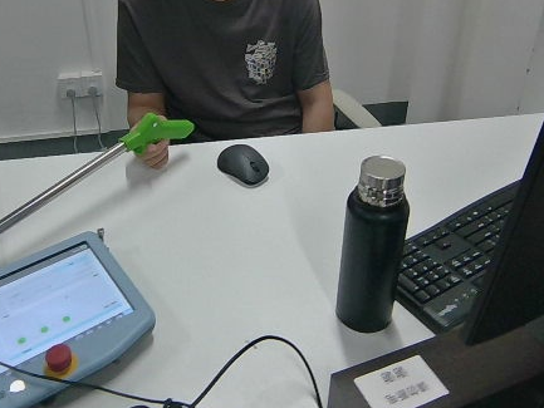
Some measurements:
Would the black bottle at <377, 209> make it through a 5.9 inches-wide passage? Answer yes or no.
yes
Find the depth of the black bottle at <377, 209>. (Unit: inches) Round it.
It's about 25 inches away.
